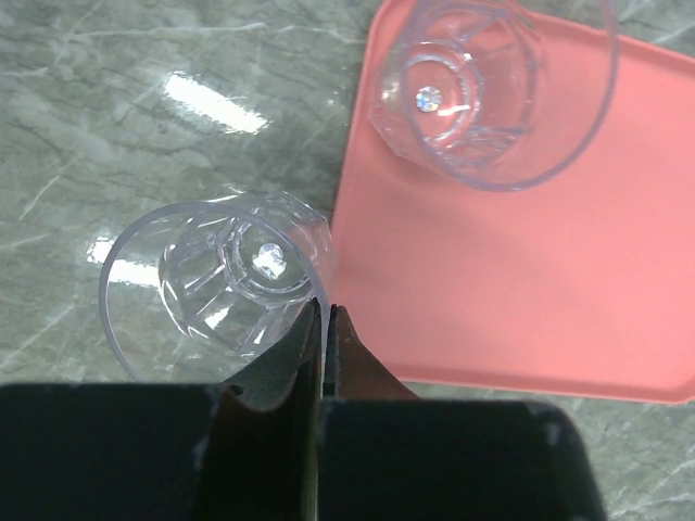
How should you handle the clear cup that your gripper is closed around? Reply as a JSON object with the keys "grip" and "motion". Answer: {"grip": "gentle but firm on the cup wall, without squeezing hard", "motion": "slow and steady, keeping it clear of the other cup"}
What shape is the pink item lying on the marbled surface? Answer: It is a flat rectangle with rounded corners.
From this vantage point, how far off is the spot at (130, 98)? Answer: 0.211 m.
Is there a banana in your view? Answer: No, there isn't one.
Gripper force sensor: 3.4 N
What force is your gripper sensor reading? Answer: My gripper force sensor reads 3.4 N.
